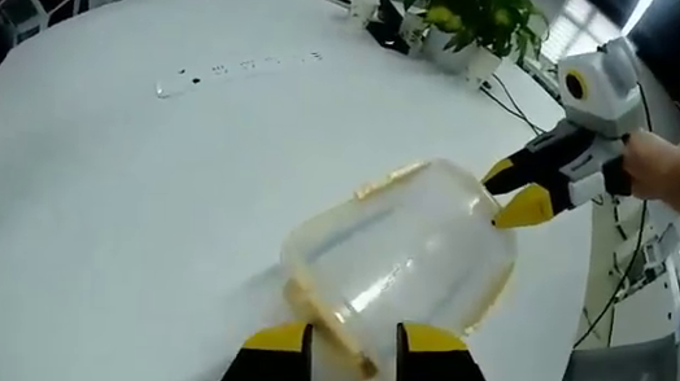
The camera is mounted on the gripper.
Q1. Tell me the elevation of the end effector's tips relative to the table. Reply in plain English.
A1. The fingertips are 7.6 centimeters off the table.

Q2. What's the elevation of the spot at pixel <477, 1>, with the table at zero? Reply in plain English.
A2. Measured up from the table, the spot at pixel <477, 1> is at 20.4 centimeters.

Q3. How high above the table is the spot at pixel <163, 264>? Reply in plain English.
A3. Measured up from the table, the spot at pixel <163, 264> is at 0.0 centimeters.

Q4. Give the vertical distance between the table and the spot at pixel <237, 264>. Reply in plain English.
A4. The spot at pixel <237, 264> is 0.0 centimeters above the table.

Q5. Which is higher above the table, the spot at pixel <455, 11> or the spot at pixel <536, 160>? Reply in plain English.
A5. The one that's higher is the spot at pixel <455, 11>.

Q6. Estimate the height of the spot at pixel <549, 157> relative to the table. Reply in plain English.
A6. Measured up from the table, the spot at pixel <549, 157> is at 12.7 centimeters.

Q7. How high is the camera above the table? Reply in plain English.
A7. The camera is 19.9 centimeters above the table.

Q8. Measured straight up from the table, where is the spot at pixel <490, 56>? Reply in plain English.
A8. Relative to the table, the height of the spot at pixel <490, 56> is 10.5 centimeters.

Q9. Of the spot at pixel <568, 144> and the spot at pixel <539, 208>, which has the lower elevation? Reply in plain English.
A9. The one that's lower is the spot at pixel <539, 208>.

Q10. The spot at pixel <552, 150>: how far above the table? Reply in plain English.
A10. Relative to the table, the height of the spot at pixel <552, 150> is 13.3 centimeters.

